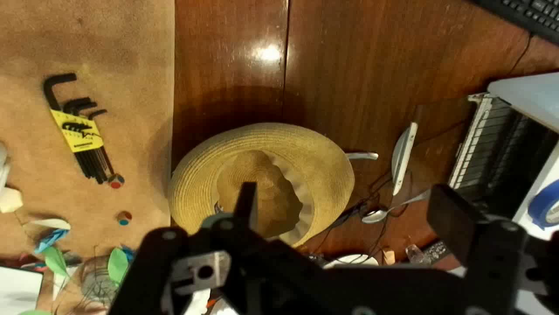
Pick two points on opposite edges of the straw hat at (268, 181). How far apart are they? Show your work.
True size ≈ 30.9 cm
Opposite edges: (175, 169), (351, 193)
Size in pixels = √((351 − 175)² + (193 − 169)²) = 178 px
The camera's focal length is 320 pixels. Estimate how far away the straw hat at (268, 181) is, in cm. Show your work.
Depth = focal length × true size / size in pixels = 320 × 30.9 / 178 = 55.6 cm
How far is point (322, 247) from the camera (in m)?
0.850
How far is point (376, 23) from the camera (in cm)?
53.9
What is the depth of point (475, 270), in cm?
8.6
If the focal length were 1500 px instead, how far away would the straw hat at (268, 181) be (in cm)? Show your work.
Depth = focal length × true size / size in pixels = 1500 × 30.9 / 178 = 260.4 cm
